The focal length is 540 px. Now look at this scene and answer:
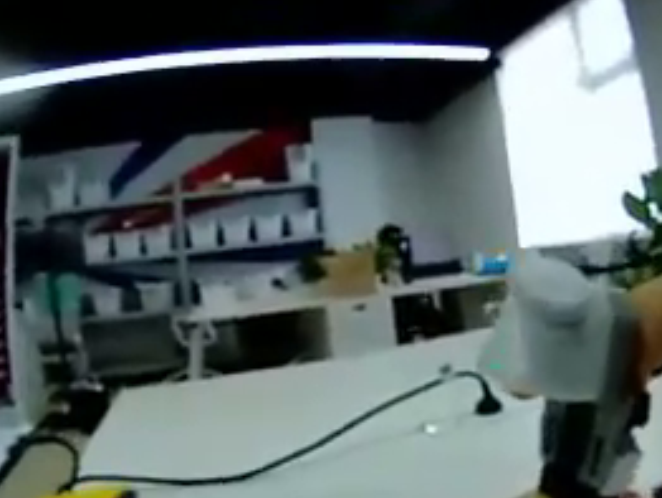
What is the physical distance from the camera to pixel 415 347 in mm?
1180

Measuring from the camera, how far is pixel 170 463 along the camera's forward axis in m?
0.592

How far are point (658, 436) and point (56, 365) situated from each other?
445.0 centimetres

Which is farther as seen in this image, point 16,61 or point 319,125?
point 319,125

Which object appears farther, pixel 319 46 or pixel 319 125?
pixel 319 125

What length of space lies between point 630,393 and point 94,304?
5.105 m

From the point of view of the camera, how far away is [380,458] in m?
0.547

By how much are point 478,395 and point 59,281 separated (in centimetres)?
346.2

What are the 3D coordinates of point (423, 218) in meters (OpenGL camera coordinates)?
(0.968, 0.322, -5.518)

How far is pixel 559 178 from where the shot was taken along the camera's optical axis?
12.488 ft

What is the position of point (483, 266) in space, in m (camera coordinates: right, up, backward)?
(1.067, -0.122, -3.598)

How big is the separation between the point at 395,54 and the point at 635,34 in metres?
1.880

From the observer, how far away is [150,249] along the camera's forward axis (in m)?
4.874

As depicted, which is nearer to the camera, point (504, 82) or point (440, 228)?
point (504, 82)

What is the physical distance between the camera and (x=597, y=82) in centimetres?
324.9

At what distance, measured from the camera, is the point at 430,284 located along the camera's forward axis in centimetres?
316.7

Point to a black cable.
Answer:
[284,463]

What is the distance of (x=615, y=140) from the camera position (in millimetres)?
3164
